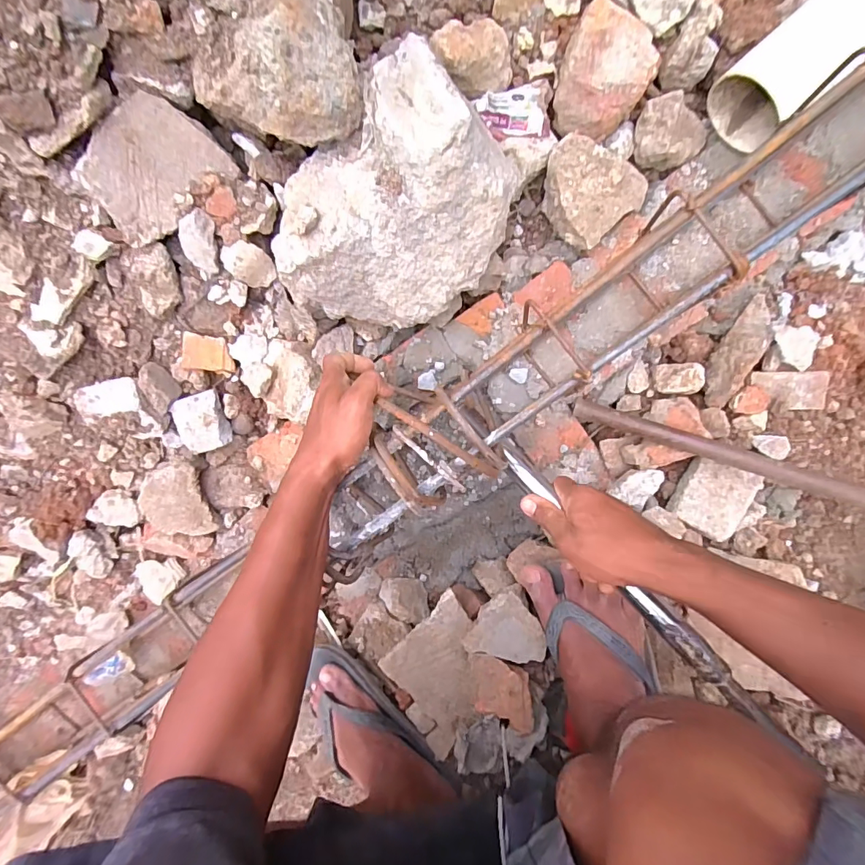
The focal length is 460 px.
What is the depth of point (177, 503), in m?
0.594
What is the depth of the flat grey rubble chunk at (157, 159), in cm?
49.4
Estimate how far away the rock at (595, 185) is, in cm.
53.6
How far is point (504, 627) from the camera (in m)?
0.531
